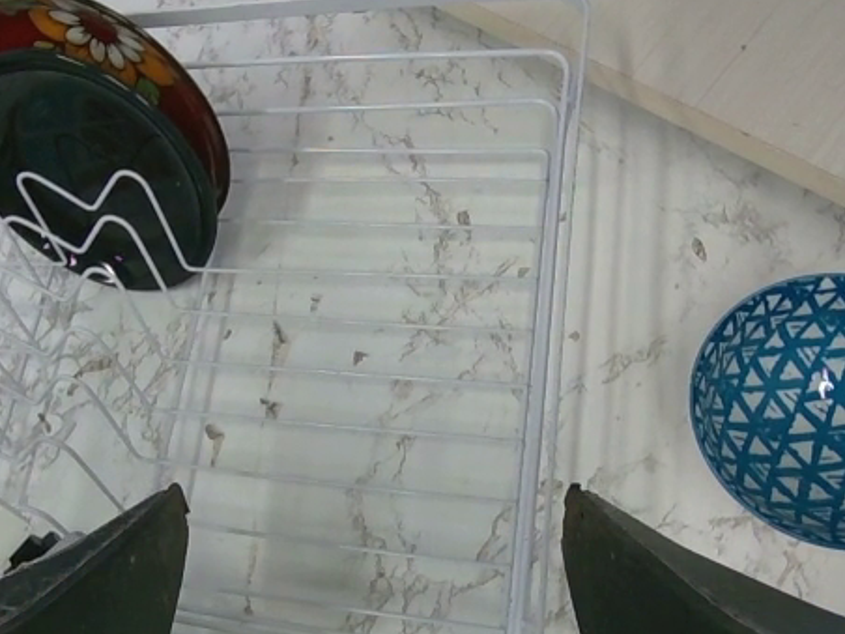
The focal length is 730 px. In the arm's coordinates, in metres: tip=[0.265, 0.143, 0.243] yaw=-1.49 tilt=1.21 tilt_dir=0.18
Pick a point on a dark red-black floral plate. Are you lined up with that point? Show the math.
Dark red-black floral plate: pixel (105, 28)
Spot straight below the gripper: (495, 597)
Offset right in the image: about -0.155 m
Offset up in the image: about 0.260 m
Image right, in the arm's axes = (cos(yaw), sin(yaw)) = (cos(-1.49), sin(-1.49)) = (0.081, -0.997)
Image up, in the arm's axes = (-sin(yaw), cos(yaw)) = (0.997, 0.081)
Move = offset right * image right + offset up * image up = -0.155 * (0.081, -0.997) + 0.260 * (0.997, 0.081) = (0.247, 0.176) m
Target = tip + move = (0.265, 0.143) + (0.247, 0.176) = (0.512, 0.319) m
Distance to move = sqrt(0.247^2 + 0.176^2) = 0.303 m
Lined up (within 0.02 m)? 0.303 >= 0.02, so no
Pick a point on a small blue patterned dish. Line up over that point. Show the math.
Small blue patterned dish: pixel (834, 406)
Spot straight below the gripper: (495, 597)
Offset right in the image: about 0.164 m
Offset up in the image: about 0.079 m
Image right, in the arm's axes = (cos(yaw), sin(yaw)) = (cos(-1.49), sin(-1.49)) = (0.081, -0.997)
Image up, in the arm's axes = (-sin(yaw), cos(yaw)) = (0.997, 0.081)
Move = offset right * image right + offset up * image up = 0.164 * (0.081, -0.997) + 0.079 * (0.997, 0.081) = (0.092, -0.157) m
Target = tip + move = (0.265, 0.143) + (0.092, -0.157) = (0.357, -0.014) m
Distance to move = sqrt(0.092^2 + (-0.157)^2) = 0.182 m
Lined up already (within 0.02 m)? 0.182 >= 0.02, so no
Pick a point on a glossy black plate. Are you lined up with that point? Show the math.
Glossy black plate: pixel (68, 154)
Spot straight below the gripper: (495, 597)
Offset right in the image: about -0.194 m
Offset up in the image: about 0.219 m
Image right, in the arm's axes = (cos(yaw), sin(yaw)) = (cos(-1.49), sin(-1.49)) = (0.081, -0.997)
Image up, in the arm's axes = (-sin(yaw), cos(yaw)) = (0.997, 0.081)
Move = offset right * image right + offset up * image up = -0.194 * (0.081, -0.997) + 0.219 * (0.997, 0.081) = (0.203, 0.211) m
Target = tip + move = (0.265, 0.143) + (0.203, 0.211) = (0.468, 0.354) m
Distance to move = sqrt(0.203^2 + 0.211^2) = 0.293 m
Lined up (within 0.02 m)? 0.293 >= 0.02, so no
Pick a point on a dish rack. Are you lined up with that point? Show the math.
Dish rack: pixel (550, 330)
Spot straight below the gripper: (495, 597)
Offset right in the image: about 0.039 m
Offset up in the image: about 0.137 m
Image right, in the arm's axes = (cos(yaw), sin(yaw)) = (cos(-1.49), sin(-1.49)) = (0.081, -0.997)
Image up, in the arm's axes = (-sin(yaw), cos(yaw)) = (0.997, 0.081)
Move = offset right * image right + offset up * image up = 0.039 * (0.081, -0.997) + 0.137 * (0.997, 0.081) = (0.140, -0.028) m
Target = tip + move = (0.265, 0.143) + (0.140, -0.028) = (0.405, 0.115) m
Distance to move = sqrt(0.140^2 + (-0.028)^2) = 0.143 m
Lined up (within 0.02 m)? 0.143 >= 0.02, so no
